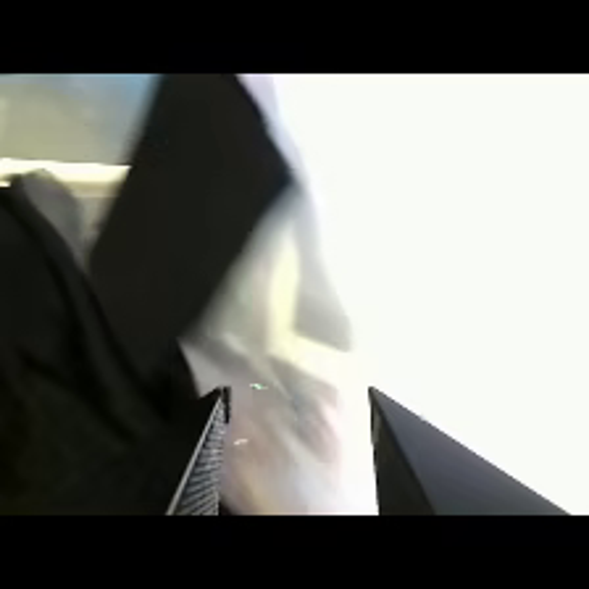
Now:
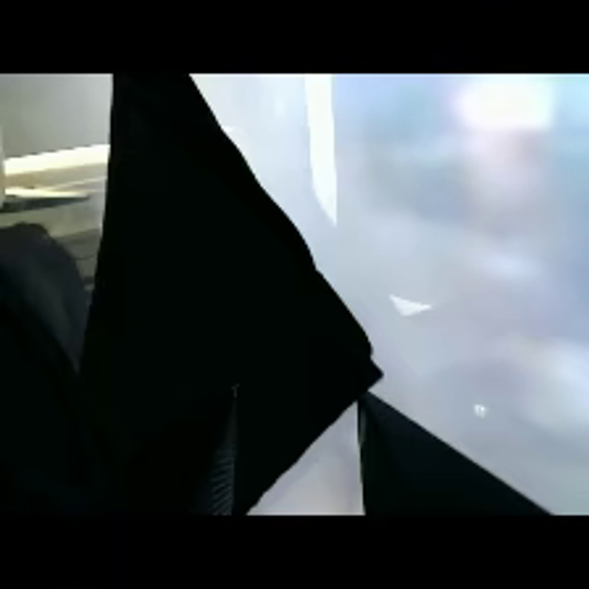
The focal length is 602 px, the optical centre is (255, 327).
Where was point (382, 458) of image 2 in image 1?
on the gripper
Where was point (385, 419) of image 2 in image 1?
on the gripper
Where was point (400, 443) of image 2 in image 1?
on the gripper
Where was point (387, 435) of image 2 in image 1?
on the gripper
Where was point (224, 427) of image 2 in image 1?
on the gripper
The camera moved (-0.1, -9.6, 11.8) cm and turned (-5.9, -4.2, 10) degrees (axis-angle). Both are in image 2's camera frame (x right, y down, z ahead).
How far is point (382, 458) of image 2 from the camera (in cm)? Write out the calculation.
In image 1: it moves with the camera, so can't triangulate
Depth by eye: about 14.3 cm
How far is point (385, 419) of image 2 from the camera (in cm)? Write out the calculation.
In image 1: it moves with the camera, so can't triangulate
Depth by eye: about 14.7 cm
